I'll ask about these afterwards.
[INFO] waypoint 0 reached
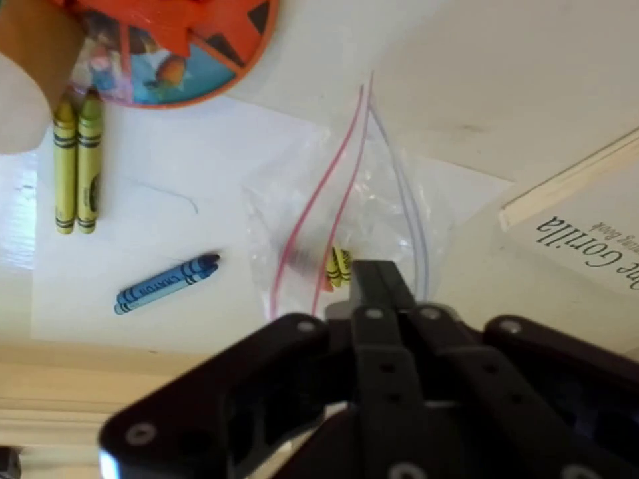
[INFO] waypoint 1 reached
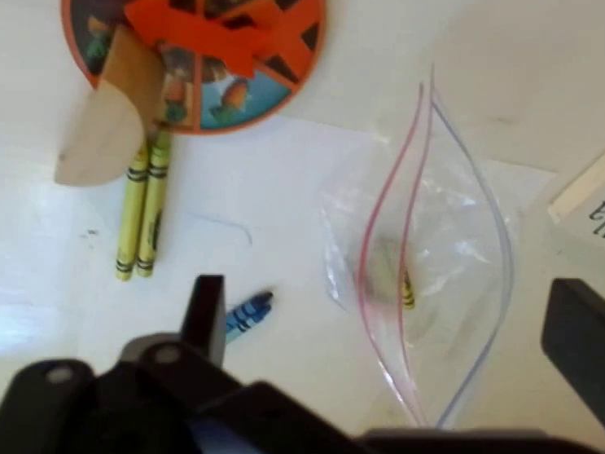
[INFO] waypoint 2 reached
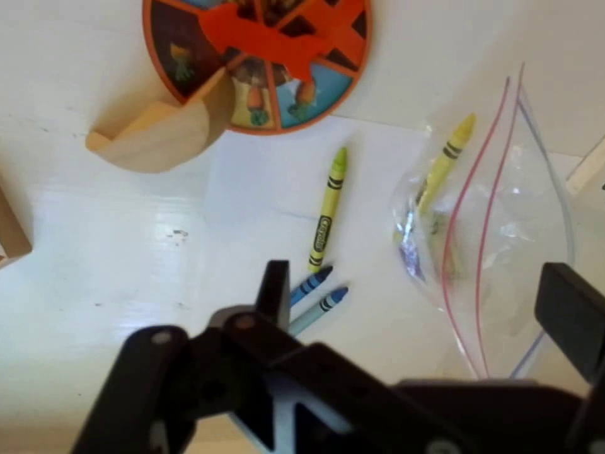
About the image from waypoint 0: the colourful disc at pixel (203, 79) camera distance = 17.4 centimetres
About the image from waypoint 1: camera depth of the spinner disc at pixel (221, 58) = 22.6 centimetres
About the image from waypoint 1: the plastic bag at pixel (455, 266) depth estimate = 35.1 centimetres
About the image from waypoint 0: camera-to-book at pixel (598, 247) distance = 28.7 centimetres
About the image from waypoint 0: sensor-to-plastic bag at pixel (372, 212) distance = 25.9 centimetres
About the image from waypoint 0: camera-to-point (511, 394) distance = 9.2 centimetres
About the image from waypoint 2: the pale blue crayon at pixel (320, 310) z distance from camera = 32.5 centimetres
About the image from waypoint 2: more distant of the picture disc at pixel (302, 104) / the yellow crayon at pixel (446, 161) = the yellow crayon
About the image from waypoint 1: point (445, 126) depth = 27.9 centimetres
